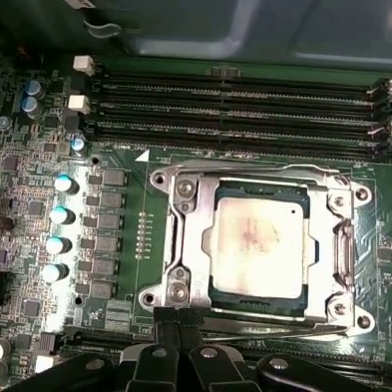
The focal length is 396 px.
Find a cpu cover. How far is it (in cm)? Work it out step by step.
Pixel: (188, 230)
Edge pixels: (256, 317), (270, 168)
Span in pixels = sqrt((270 - 256)^2 + (317 - 168)^2) = 150 px
Real span ≈ 6.7 cm
Distance from the camera = focal length * real span / span in pixels = 396 * 6.7 / 150 = 17.7 cm
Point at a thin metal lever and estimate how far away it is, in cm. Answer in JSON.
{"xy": [290, 336], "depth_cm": 17.0}
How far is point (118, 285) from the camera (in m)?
0.182
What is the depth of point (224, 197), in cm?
18.0
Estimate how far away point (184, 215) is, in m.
0.182
